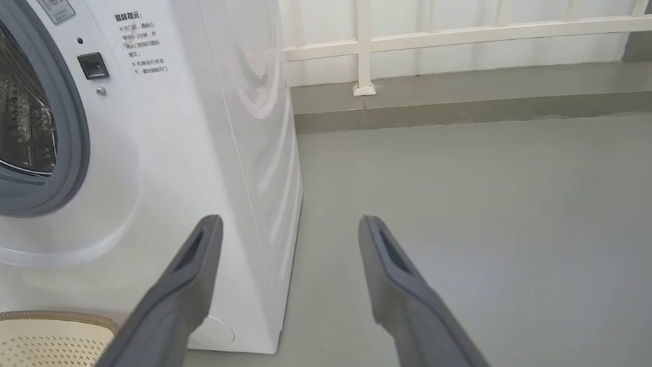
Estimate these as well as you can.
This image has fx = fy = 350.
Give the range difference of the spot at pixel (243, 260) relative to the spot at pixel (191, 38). Taking the spot at pixel (191, 38) as the reference, the spot at pixel (243, 260) is farther away by 130 millimetres.
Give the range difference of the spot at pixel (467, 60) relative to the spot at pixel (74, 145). Taking the spot at pixel (74, 145) as the reference, the spot at pixel (467, 60) is farther away by 812 millimetres.
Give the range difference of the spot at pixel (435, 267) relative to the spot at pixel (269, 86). Taking the spot at pixel (269, 86) as the reference, the spot at pixel (435, 267) is farther away by 152 millimetres.
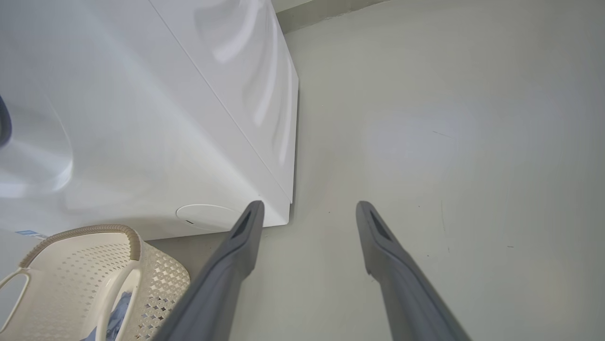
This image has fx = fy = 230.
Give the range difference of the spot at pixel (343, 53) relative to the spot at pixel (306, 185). Taking the spot at pixel (306, 185) as the reference, the spot at pixel (343, 53) is farther away by 199 millimetres.
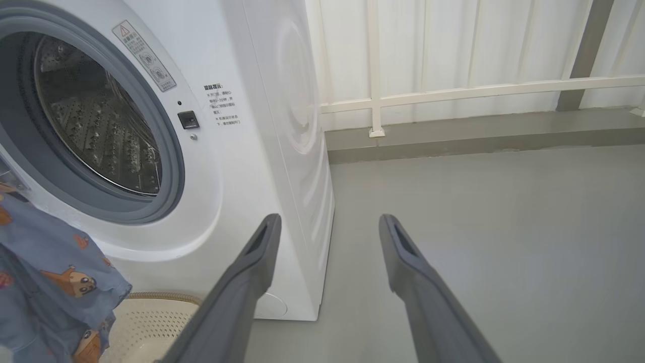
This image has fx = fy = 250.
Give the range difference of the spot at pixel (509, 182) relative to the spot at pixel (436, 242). Taking the spot at pixel (436, 242) as the reference, the spot at pixel (509, 182) is farther away by 144 millimetres.
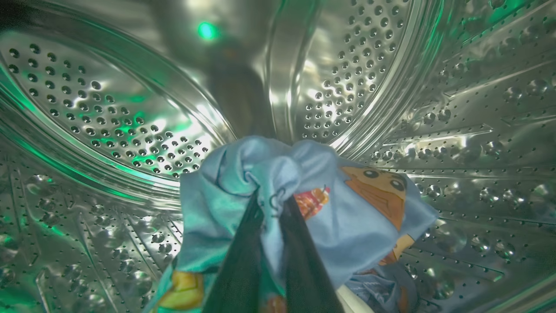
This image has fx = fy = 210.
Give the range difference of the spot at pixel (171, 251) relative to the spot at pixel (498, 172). Taking the spot at pixel (498, 172) as the reference, the spot at pixel (171, 251) is farther away by 80 millimetres.
